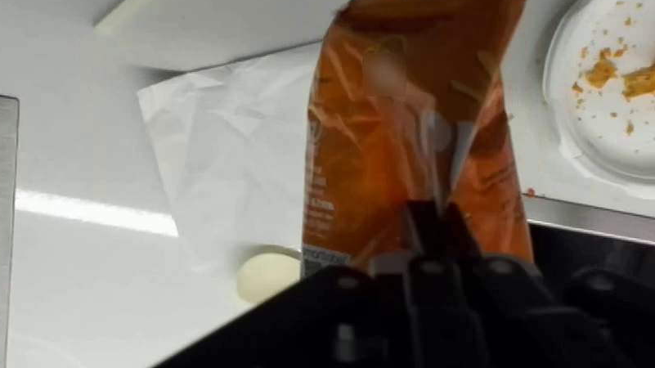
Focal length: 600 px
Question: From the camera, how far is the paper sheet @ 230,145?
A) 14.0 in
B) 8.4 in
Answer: A) 14.0 in

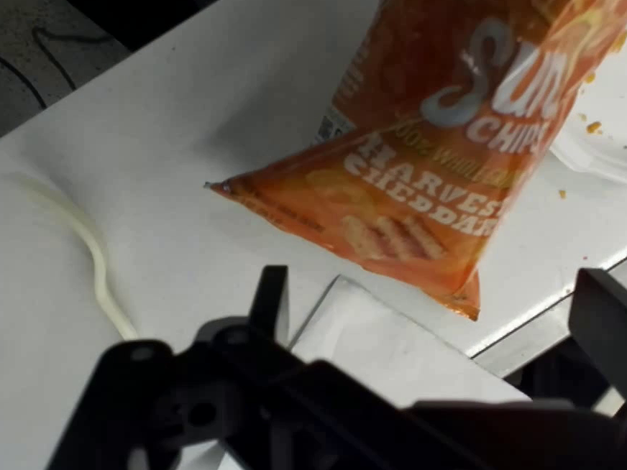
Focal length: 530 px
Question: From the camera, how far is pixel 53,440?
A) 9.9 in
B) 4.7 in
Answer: A) 9.9 in

